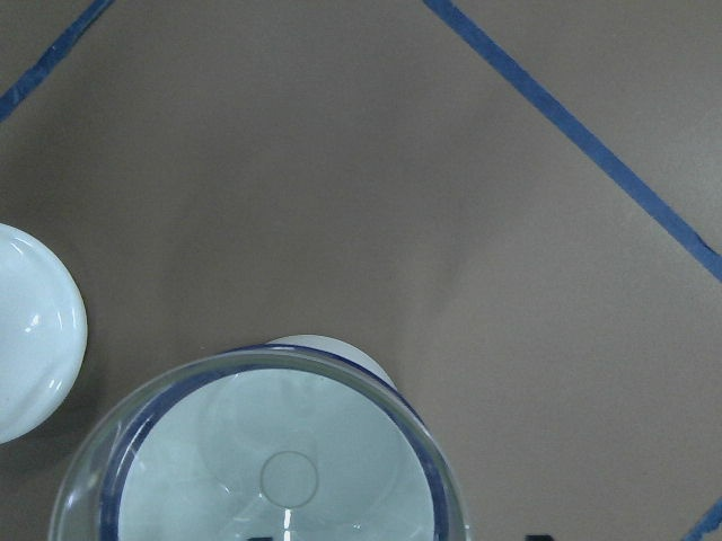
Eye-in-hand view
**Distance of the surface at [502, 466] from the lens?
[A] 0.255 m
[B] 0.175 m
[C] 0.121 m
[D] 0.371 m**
[A]

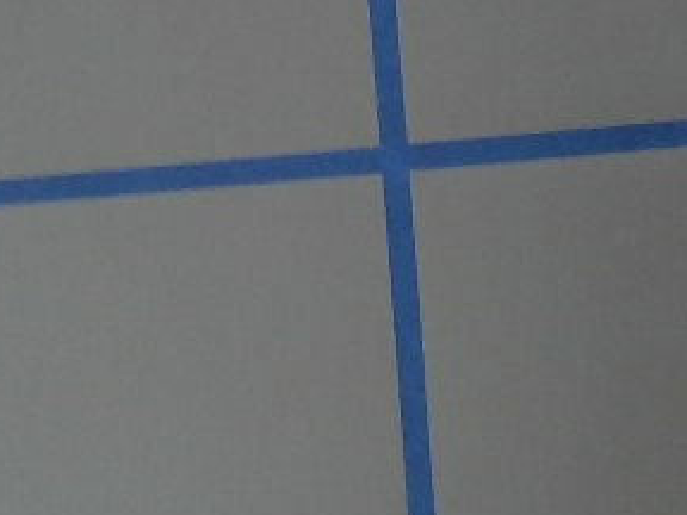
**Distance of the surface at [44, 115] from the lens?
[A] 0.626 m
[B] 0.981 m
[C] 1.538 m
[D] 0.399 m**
[D]

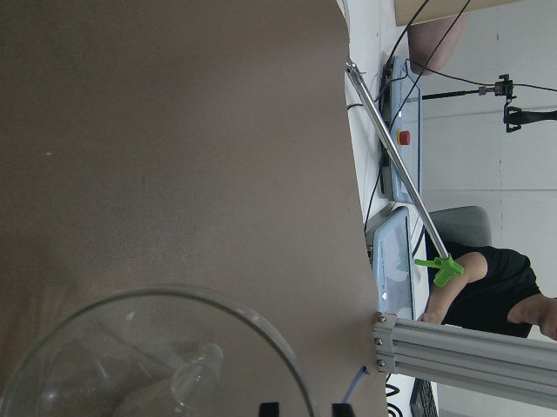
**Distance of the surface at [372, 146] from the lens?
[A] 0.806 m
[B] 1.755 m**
[A]

